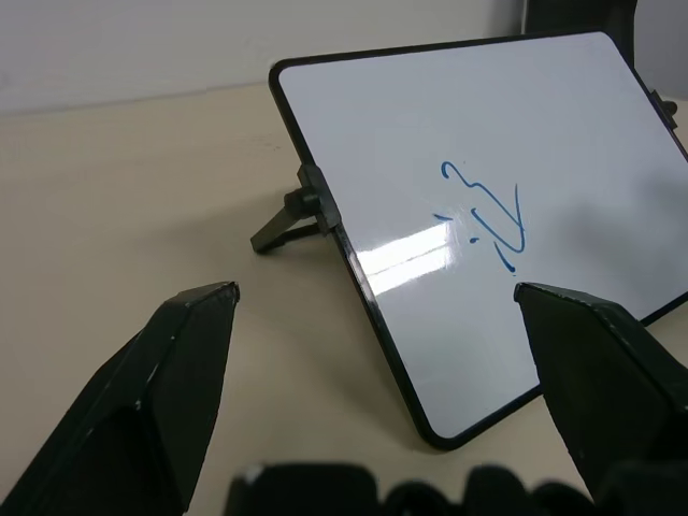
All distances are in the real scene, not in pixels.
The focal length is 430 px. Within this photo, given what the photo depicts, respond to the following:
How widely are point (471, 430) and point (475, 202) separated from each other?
0.375 feet

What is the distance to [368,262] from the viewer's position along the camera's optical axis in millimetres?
196

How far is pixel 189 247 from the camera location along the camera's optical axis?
295 mm

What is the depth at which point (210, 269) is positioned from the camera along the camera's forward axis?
27.8 cm

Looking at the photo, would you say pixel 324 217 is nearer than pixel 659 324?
Yes

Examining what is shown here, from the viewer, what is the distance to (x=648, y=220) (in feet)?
0.874

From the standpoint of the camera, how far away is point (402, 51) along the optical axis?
0.244 m

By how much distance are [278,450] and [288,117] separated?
15.4 cm

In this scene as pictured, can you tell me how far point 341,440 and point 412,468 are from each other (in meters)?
0.032

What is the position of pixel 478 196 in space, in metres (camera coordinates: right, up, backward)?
(0.074, 0.034, -0.228)

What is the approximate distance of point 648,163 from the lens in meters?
0.284

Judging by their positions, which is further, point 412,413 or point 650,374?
point 412,413

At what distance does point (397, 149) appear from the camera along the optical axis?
0.723 ft

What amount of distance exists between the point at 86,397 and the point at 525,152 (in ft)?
0.830

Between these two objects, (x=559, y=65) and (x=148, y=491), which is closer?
(x=148, y=491)

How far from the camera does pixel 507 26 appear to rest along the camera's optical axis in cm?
84.5

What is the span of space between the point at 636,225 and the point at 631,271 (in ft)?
0.114

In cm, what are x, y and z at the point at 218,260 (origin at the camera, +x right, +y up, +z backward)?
(-8.3, -0.1, -28.5)

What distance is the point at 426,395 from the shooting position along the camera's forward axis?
0.184 m

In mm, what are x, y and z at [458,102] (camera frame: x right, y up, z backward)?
(68, 91, -245)

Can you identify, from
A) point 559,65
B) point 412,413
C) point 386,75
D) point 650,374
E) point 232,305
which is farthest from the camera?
point 559,65

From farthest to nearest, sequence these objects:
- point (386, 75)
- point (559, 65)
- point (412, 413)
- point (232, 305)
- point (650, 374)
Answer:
point (559, 65) > point (386, 75) > point (412, 413) > point (232, 305) > point (650, 374)

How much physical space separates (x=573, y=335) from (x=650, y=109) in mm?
316
